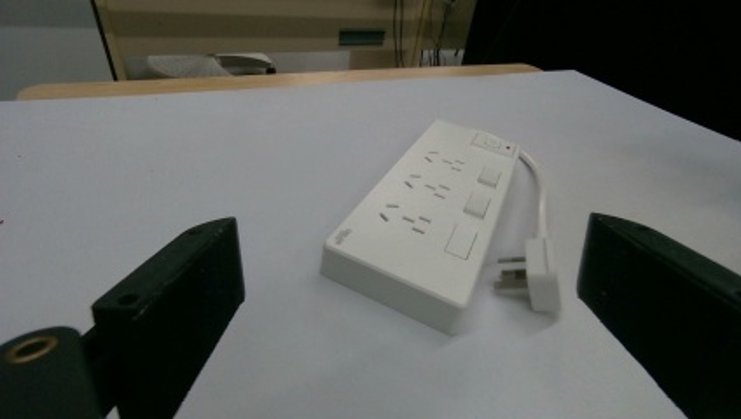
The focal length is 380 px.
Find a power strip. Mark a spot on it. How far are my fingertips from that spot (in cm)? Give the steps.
Where the fingertips would meet: pixel (403, 234), depth: about 11.4 cm
Power strip: pixel (408, 247), depth: about 22.2 cm
Ahead = object depth - fingertip depth = 22.2 - 11.4 = 10.8 cm
Right of the fingertips: about 1.2 cm
Down from the fingertips: about 1.4 cm
Straight-line distance = sqrt(ahead^2 + right^2 + down^2) = sqrt(10.8^2 + 1.2^2 + 1.4^2) = 11.0 cm
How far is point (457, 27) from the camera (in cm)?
161.5
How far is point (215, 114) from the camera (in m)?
0.367
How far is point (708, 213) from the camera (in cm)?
34.6
